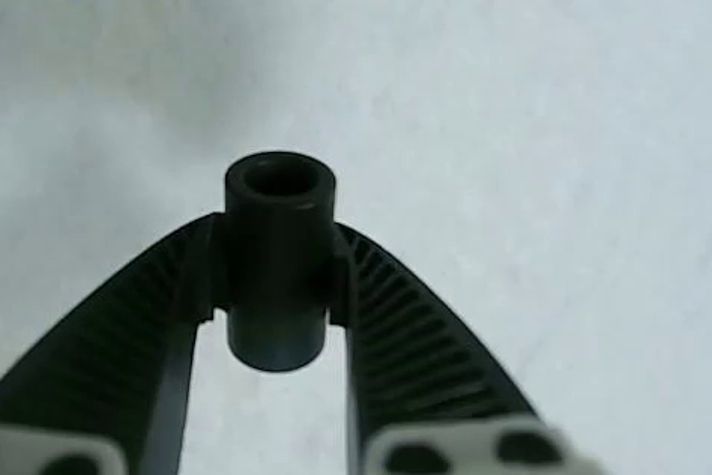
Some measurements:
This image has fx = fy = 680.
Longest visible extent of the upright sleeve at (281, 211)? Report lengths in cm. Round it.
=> Approximately 4 centimetres.
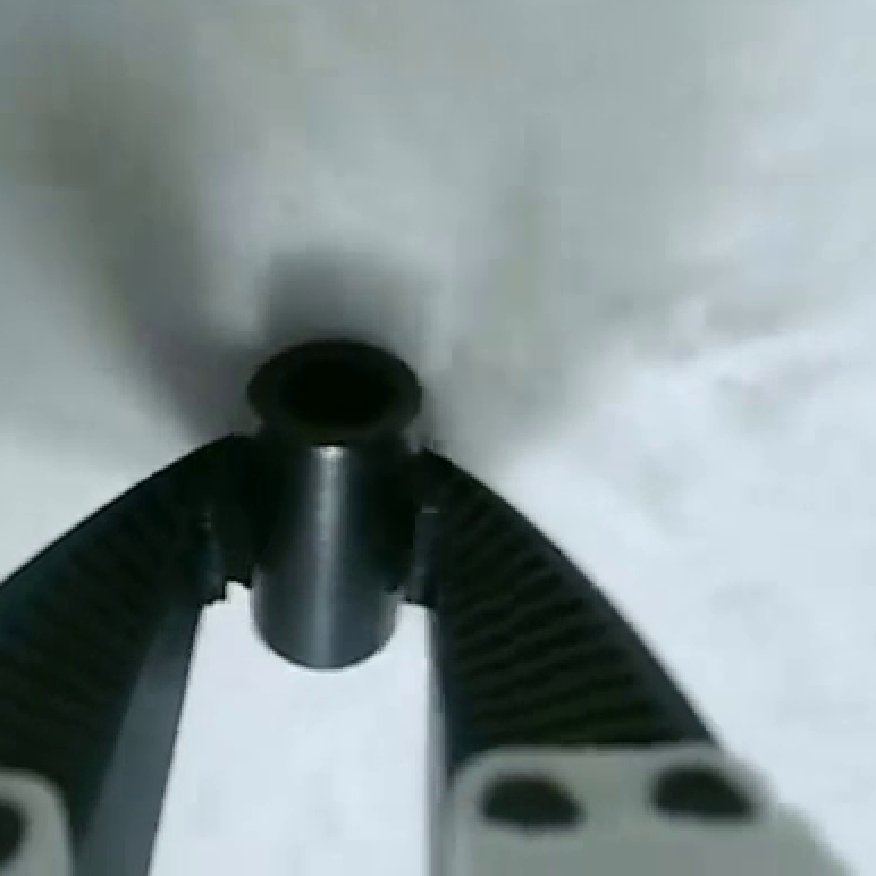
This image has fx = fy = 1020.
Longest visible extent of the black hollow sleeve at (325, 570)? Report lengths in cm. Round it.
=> Approximately 4 centimetres.
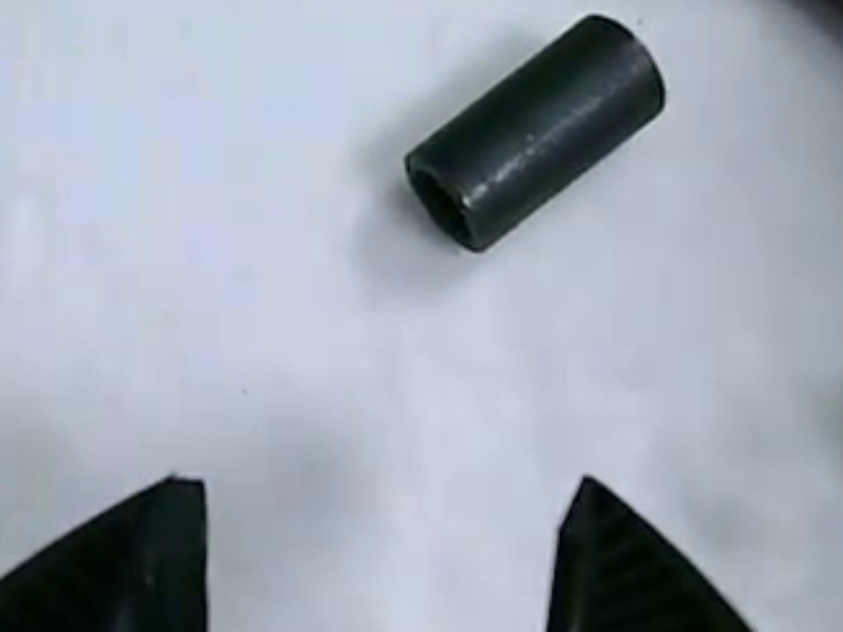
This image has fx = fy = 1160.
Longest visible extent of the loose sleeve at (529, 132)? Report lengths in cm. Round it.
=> Approximately 4 centimetres.
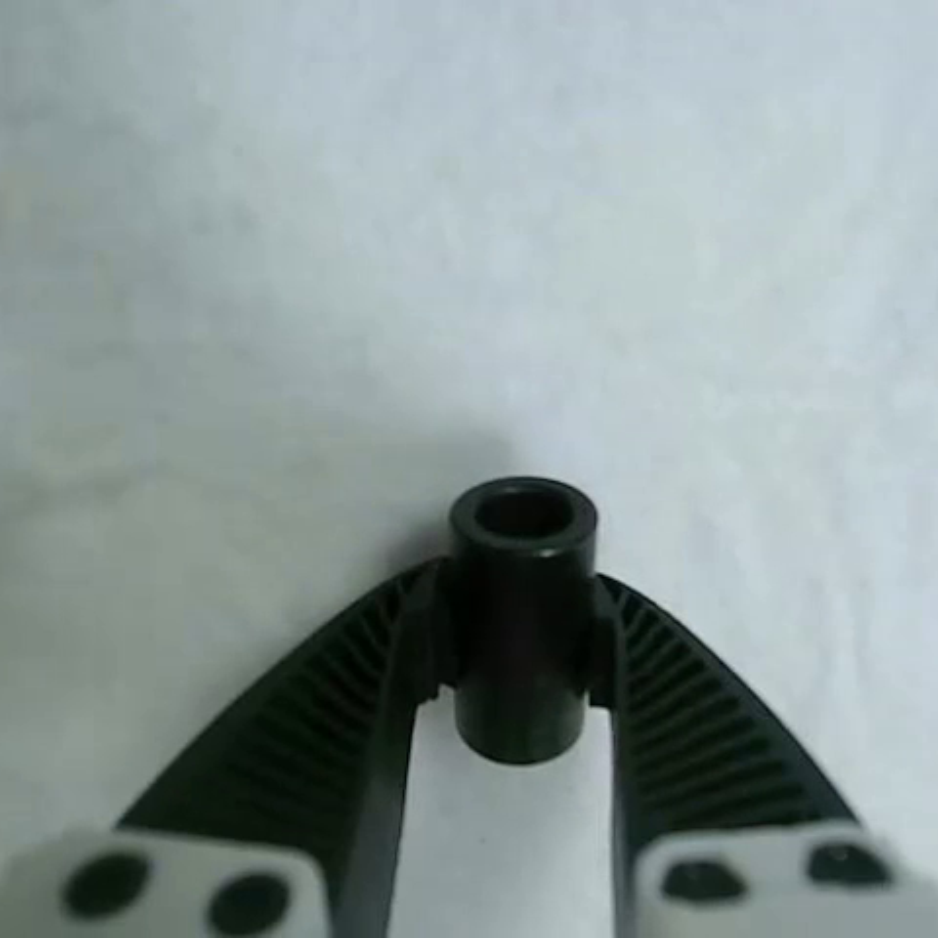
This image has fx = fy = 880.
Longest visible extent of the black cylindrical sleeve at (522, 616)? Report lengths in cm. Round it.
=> Approximately 4 centimetres.
